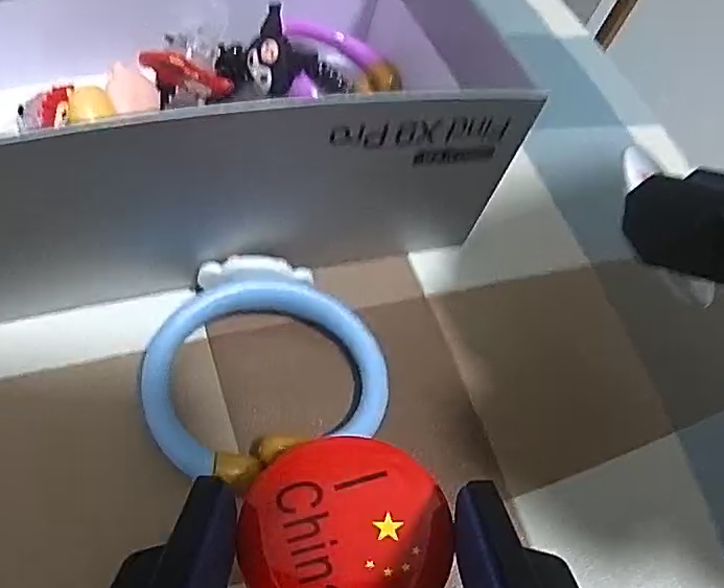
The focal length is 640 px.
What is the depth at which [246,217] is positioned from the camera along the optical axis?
0.152 meters

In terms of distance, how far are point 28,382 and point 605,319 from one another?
17.1cm

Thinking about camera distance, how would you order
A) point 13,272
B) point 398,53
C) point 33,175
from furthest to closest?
point 398,53, point 13,272, point 33,175

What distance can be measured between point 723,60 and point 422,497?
0.567m

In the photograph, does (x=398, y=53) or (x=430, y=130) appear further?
(x=398, y=53)

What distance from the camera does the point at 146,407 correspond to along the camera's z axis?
0.140m

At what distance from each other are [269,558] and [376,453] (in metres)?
0.030

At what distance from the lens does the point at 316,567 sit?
11.3cm

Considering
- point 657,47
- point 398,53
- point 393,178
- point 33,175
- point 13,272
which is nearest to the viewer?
point 33,175

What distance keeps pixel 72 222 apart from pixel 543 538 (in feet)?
0.454

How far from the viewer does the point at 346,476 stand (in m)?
0.124

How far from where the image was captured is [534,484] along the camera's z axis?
0.162m

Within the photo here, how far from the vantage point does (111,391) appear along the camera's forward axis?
0.150 m

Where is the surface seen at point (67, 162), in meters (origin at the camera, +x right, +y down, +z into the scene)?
(-0.058, -0.027, 0.116)

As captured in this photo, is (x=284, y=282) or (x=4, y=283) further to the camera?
(x=284, y=282)

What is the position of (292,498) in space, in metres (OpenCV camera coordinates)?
(-0.014, 0.040, 0.121)

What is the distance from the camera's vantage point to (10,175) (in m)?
0.112

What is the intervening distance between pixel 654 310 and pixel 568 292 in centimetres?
3.5

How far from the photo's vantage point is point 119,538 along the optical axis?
0.131m

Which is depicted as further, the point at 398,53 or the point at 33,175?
the point at 398,53

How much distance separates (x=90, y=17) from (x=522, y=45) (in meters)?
0.187

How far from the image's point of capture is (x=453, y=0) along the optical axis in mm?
176

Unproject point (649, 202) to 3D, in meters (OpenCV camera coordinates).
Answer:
(0.057, -0.019, 0.118)
